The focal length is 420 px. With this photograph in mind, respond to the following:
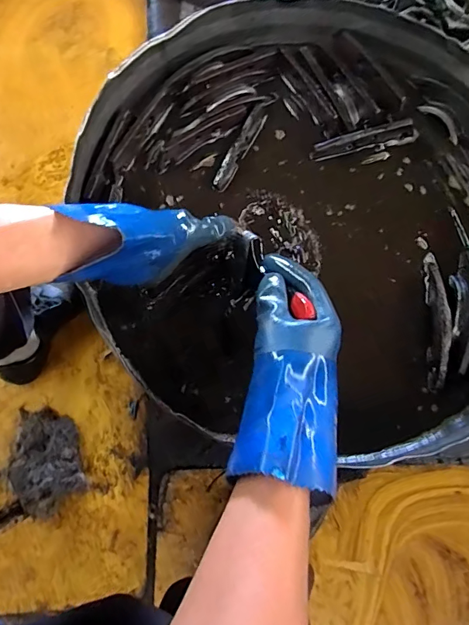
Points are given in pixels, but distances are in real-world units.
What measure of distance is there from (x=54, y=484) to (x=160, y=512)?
0.641 ft

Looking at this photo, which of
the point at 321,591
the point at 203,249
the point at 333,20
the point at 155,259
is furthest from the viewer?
the point at 321,591

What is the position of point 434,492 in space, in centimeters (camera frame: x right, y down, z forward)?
(38.5, 34.7, 80.8)

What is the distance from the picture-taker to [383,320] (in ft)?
1.73

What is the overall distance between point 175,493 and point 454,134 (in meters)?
0.75

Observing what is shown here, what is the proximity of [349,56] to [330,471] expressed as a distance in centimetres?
55.2

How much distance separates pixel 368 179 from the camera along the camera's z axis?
557 mm

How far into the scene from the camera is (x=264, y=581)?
255mm

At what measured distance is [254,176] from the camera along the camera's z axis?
0.55 metres

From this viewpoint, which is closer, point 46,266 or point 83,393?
point 46,266

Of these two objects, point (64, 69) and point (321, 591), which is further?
point (64, 69)

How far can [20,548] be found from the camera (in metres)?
0.74

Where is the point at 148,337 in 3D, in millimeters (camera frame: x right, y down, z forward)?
(-100, 30, 489)

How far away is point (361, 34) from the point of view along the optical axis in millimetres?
578

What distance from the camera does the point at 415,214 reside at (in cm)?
54.4

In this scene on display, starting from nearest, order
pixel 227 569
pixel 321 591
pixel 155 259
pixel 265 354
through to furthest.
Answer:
pixel 227 569, pixel 265 354, pixel 155 259, pixel 321 591

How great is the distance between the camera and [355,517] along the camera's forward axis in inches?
30.69

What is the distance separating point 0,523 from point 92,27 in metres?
1.11

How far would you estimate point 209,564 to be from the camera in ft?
0.93

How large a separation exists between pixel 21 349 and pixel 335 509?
2.087ft

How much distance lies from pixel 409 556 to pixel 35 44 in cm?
138.6

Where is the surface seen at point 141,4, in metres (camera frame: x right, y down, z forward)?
(-0.229, -0.757, 1.035)

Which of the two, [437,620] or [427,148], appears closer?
[427,148]
